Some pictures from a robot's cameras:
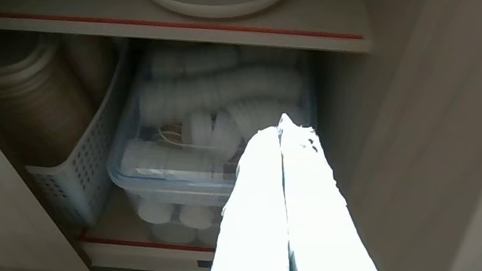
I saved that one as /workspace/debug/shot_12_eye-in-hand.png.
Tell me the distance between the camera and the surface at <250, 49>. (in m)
0.743
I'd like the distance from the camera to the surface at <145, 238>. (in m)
0.697
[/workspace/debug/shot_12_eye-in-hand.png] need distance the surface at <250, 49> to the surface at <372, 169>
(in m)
0.426
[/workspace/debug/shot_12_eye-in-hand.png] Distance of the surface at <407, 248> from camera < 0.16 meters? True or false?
false
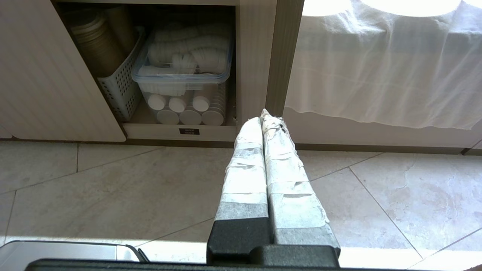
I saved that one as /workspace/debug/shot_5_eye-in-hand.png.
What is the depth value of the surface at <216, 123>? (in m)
0.872
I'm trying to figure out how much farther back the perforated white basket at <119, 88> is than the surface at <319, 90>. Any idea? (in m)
0.115
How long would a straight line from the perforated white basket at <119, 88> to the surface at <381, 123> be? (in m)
0.875
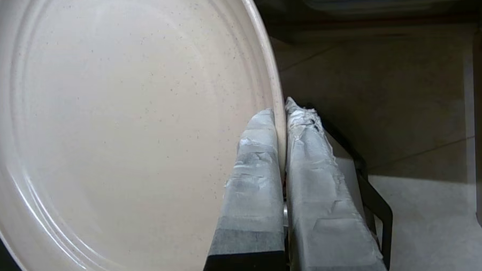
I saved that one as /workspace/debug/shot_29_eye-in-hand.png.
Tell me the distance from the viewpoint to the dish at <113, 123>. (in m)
0.189
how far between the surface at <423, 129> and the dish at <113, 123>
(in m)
0.822
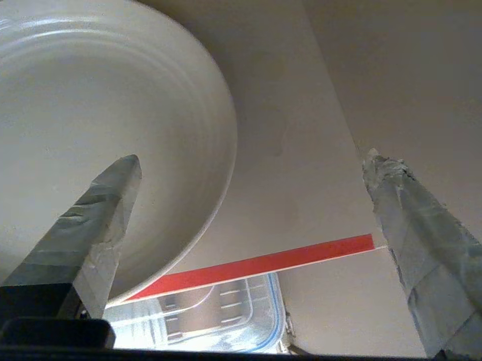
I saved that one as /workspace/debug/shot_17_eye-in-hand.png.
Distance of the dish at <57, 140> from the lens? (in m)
0.205
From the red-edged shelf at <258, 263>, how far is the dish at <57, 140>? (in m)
0.150
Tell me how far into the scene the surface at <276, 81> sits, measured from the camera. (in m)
0.243
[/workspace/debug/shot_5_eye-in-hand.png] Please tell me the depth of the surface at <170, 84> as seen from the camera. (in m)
0.731
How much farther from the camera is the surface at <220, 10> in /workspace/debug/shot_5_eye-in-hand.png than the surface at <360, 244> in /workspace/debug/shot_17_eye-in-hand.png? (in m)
0.799
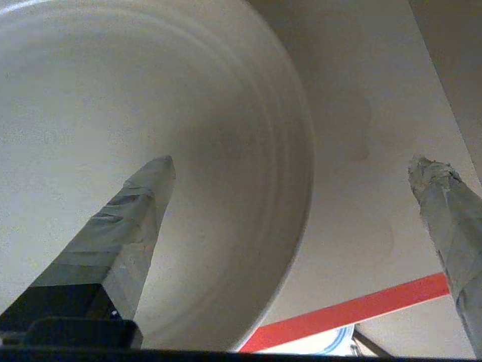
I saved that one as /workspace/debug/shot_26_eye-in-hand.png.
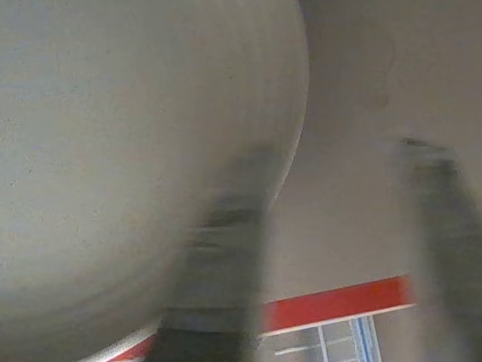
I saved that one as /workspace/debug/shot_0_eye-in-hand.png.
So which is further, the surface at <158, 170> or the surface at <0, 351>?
surface at <158, 170>
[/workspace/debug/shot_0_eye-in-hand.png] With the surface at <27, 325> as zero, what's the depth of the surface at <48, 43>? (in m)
0.034
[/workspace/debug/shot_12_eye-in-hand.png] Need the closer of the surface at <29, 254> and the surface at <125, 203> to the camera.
surface at <29, 254>
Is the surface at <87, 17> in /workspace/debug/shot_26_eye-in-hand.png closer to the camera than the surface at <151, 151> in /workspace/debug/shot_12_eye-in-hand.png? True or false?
true
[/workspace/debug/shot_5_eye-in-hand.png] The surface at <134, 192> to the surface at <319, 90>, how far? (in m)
0.674
